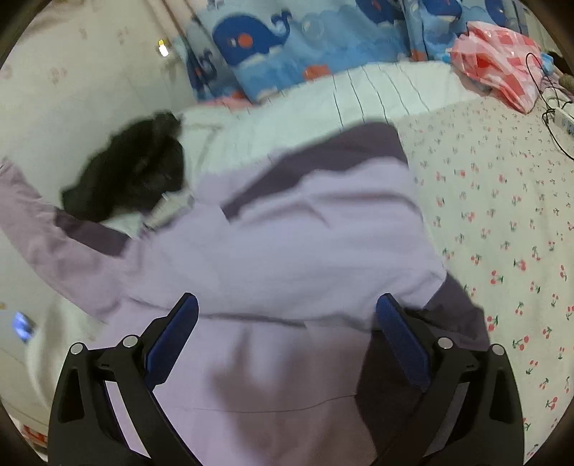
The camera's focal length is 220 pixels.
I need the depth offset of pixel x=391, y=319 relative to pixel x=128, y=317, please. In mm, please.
approximately -174mm

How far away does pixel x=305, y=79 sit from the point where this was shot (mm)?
approximately 650mm

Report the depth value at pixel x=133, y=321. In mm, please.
approximately 258mm

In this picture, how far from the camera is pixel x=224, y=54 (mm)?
approximately 580mm

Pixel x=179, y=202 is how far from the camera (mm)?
approximately 567mm

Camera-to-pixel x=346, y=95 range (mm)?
approximately 478mm

